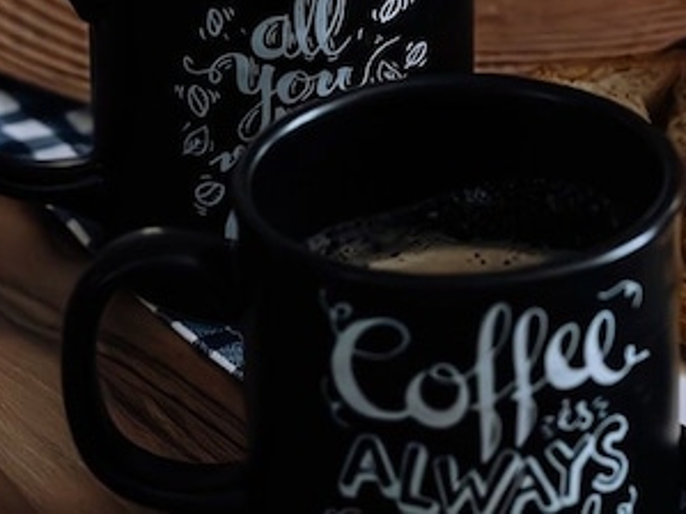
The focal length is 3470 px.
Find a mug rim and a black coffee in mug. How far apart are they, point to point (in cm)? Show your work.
Mug rim: at (476, 86), depth ≈ 61.4 cm
Black coffee in mug: at (476, 228), depth ≈ 62.7 cm
Offset in the image plane ≈ 2.6 cm
Depth offset = 62.7 - 61.4 = 1.3 cm
Straight-line distance = sqrt(offset in the image plane^2 + depth offset^2) = sqrt(2.6^2 + 1.3^2) = 2.9 cm
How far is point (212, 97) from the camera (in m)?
0.660
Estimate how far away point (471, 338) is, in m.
0.565
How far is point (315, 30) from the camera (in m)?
0.653
